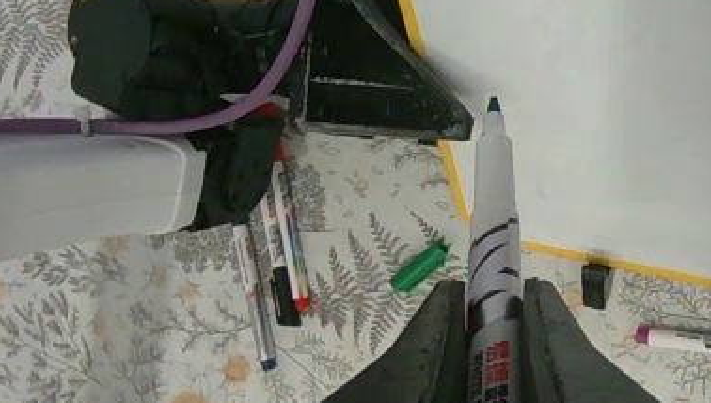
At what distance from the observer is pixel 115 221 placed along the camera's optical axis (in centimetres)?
44.3

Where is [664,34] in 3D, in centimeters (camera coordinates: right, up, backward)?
(12.3, 6.6, -30.8)

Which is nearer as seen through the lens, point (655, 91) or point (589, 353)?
point (589, 353)

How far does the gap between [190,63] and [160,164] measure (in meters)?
0.06

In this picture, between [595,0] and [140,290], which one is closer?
[595,0]

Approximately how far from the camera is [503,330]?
0.12m

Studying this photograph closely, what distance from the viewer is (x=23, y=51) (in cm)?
69.5

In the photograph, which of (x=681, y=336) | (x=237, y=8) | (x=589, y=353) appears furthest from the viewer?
(x=237, y=8)

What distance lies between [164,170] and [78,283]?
0.819ft

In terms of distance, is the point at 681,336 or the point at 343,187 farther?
the point at 343,187

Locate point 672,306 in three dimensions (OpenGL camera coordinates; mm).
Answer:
(180, -60, -440)

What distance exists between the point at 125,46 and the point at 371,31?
0.416ft

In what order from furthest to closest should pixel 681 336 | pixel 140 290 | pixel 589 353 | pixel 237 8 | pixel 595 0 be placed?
1. pixel 140 290
2. pixel 237 8
3. pixel 681 336
4. pixel 595 0
5. pixel 589 353

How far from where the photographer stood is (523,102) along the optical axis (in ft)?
1.21

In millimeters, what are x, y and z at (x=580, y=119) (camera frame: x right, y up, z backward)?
(103, 37, -362)

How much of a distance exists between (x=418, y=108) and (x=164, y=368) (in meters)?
0.33

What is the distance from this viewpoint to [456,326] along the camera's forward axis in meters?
0.12

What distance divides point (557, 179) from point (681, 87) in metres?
0.09

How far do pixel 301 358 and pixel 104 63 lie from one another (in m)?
0.24

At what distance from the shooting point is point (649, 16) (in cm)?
30.4

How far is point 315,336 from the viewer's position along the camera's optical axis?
0.56 meters

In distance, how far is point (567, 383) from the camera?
0.305 ft

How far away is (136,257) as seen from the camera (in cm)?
63.6
